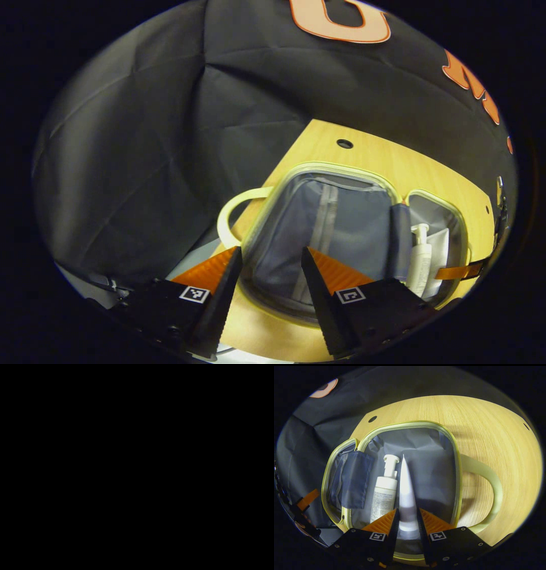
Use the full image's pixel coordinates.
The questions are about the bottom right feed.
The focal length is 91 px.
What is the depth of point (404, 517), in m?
0.128
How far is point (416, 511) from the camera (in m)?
0.136
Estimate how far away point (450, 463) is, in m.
0.161
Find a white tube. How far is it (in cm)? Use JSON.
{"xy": [406, 493], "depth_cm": 14.9}
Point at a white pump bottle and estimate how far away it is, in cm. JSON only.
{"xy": [384, 493], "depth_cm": 16.0}
